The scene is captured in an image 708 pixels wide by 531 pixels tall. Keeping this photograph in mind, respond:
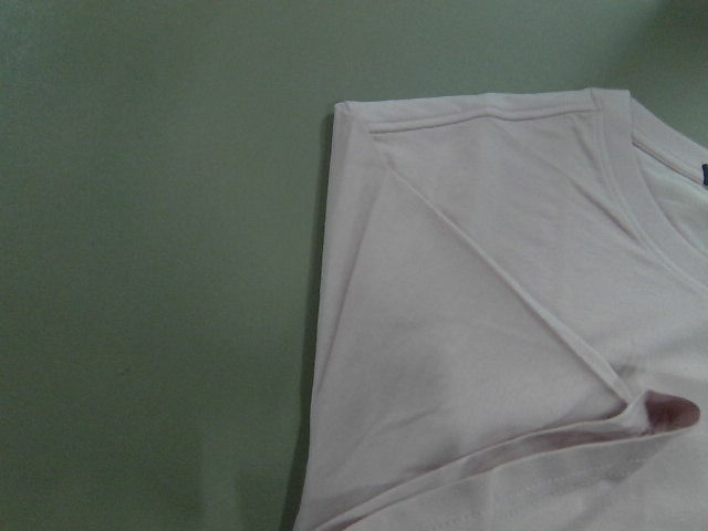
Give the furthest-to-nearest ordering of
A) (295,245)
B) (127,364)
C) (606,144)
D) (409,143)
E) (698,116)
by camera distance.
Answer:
(698,116)
(606,144)
(409,143)
(295,245)
(127,364)

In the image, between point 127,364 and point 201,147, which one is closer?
point 127,364

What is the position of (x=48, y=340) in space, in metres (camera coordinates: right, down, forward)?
(-0.104, 0.024, 0.174)

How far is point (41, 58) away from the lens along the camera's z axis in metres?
0.203

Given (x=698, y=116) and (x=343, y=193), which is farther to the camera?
(x=698, y=116)

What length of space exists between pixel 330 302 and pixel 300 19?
0.444 ft

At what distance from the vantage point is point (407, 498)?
0.182 m

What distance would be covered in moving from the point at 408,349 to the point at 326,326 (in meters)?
0.033

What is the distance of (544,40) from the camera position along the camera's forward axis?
26.9 cm

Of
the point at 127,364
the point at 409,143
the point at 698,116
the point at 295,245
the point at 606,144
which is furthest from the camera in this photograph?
the point at 698,116

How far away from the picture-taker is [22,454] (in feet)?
0.531

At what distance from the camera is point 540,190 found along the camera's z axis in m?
0.238

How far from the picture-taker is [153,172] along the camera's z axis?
20.0 cm

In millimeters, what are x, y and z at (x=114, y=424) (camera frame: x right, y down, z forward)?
(-80, 52, 170)

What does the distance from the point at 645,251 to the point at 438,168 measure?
0.348 feet

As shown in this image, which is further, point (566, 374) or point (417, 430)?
point (566, 374)

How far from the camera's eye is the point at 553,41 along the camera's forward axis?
27.0cm

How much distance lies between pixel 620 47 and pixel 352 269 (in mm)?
204

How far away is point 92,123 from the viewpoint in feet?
0.657

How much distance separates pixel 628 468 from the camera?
0.205 m

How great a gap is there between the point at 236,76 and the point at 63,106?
0.225 ft

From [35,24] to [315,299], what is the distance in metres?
0.159

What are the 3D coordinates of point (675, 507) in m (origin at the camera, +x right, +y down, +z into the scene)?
(0.129, 0.096, 0.205)
